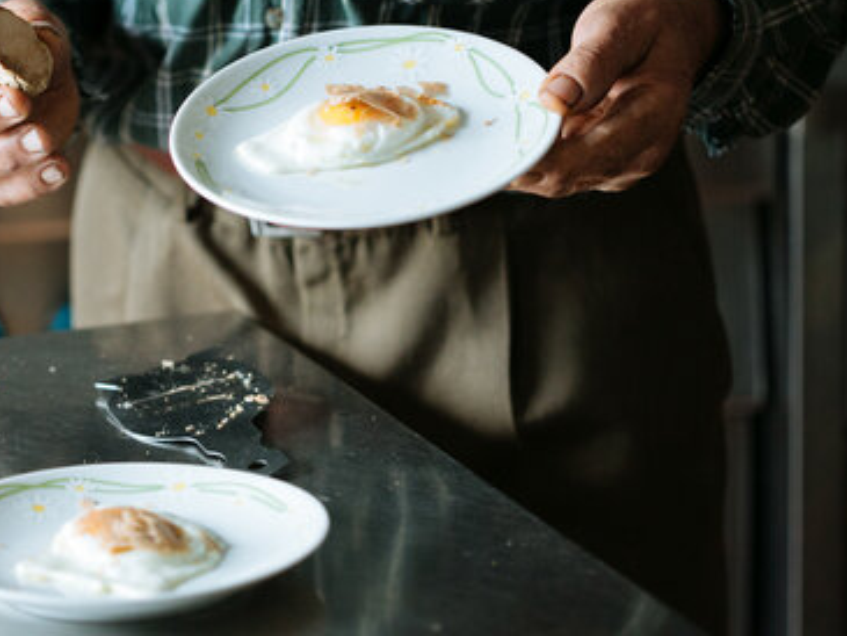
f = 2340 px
What's the distance to the shirt cuff @ (725,63) from the camera position, in cm?
Somewhere near 128.9 centimetres.
Give an estimate of the overall length of the fried egg @ (353,131). Answer in cm.
Somewhere around 11.3 centimetres.
